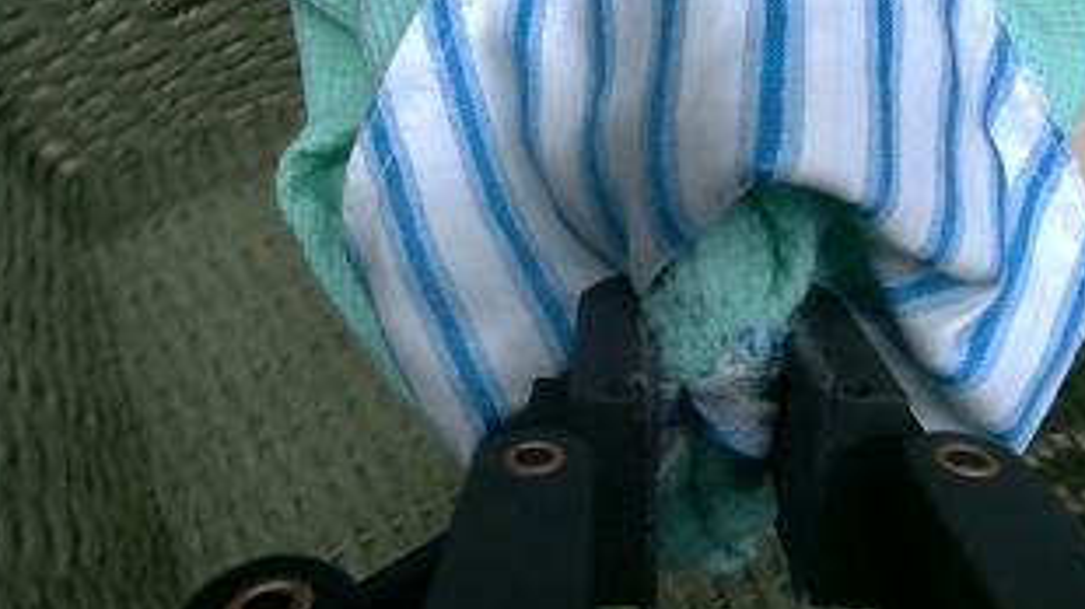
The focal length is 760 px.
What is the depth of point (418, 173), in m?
0.093
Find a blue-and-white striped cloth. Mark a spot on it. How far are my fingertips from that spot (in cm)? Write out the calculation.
Where the fingertips would meet: pixel (701, 341), depth ≈ 11.4 cm
Blue-and-white striped cloth: pixel (694, 36), depth ≈ 8.0 cm
Forward = object depth − fingertip depth = 8.0 − 11.4 = -3.4 cm
Right of the fingertips ≈ -0.4 cm
Down from the fingertips ≈ -3.4 cm
Total distance = √(forward² + right² + down²) = √((-3.4)² + (-0.4)² + (-3.4)²) = 4.8 cm
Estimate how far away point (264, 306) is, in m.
0.292
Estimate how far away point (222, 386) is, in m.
0.279
